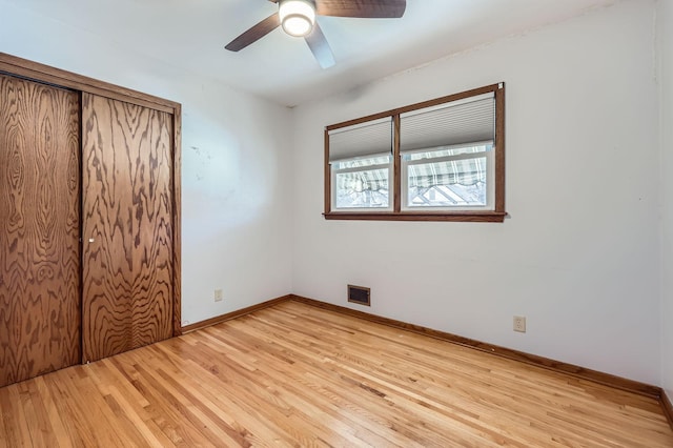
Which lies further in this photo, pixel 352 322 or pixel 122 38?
pixel 352 322

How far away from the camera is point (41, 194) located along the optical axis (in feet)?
6.79

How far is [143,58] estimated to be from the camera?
2541mm

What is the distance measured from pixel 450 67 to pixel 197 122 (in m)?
2.43

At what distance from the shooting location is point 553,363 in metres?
2.16

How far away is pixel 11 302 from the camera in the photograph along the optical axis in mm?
1968

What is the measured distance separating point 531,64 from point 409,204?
1.44m

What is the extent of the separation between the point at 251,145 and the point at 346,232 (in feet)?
4.89

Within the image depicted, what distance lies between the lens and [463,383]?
6.54 ft

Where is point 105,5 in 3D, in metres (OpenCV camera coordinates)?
(-1.52, -1.44, 1.95)

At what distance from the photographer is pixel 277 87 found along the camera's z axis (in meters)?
3.25

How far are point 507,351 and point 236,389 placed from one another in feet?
6.75

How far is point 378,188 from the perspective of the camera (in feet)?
10.5

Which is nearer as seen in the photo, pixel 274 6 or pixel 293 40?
pixel 274 6

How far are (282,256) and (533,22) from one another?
10.8ft

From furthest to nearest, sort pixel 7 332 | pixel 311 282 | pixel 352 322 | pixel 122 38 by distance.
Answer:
pixel 311 282
pixel 352 322
pixel 122 38
pixel 7 332

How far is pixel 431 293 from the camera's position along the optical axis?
275 centimetres

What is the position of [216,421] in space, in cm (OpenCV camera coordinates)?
(-66, 109, 163)

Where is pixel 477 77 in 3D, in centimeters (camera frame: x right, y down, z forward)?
(118, -123, 247)

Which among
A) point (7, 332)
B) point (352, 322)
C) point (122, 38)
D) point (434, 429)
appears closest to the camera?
point (434, 429)

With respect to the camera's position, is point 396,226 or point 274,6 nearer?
point 274,6

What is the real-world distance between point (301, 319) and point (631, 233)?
2.80 metres

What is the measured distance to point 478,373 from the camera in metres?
2.11
